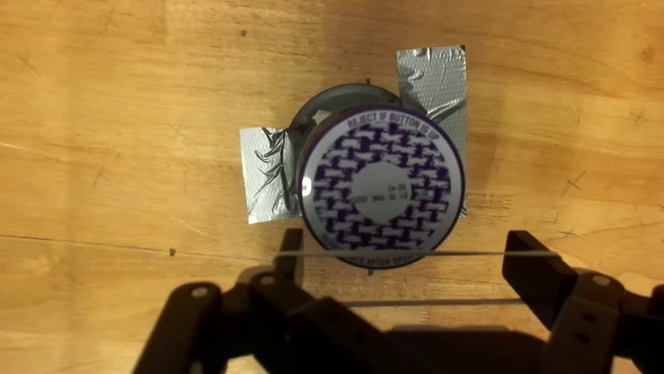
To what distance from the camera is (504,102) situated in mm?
269

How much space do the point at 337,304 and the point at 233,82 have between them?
0.683ft

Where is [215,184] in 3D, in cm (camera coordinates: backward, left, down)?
(-27.5, 8.6, -0.3)

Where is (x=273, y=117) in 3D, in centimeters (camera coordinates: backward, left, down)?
(-26.8, 4.2, -5.0)

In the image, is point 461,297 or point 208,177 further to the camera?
point 461,297

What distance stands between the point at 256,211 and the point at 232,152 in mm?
45

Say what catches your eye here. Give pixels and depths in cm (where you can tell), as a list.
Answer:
- lid (382, 189): 13.9 cm
- stretched band (447, 253)

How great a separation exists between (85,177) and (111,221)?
0.118 feet

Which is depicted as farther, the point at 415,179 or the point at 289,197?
the point at 289,197

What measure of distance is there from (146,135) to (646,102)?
354 mm

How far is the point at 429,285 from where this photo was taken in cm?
29.3

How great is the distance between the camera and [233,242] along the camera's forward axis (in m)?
0.282

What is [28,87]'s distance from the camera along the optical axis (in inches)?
10.29

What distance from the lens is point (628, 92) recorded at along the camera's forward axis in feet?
0.880

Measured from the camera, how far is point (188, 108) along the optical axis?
0.872 feet

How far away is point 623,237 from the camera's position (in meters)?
0.289

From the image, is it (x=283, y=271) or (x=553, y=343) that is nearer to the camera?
(x=553, y=343)

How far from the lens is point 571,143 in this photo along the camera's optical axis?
27.5cm
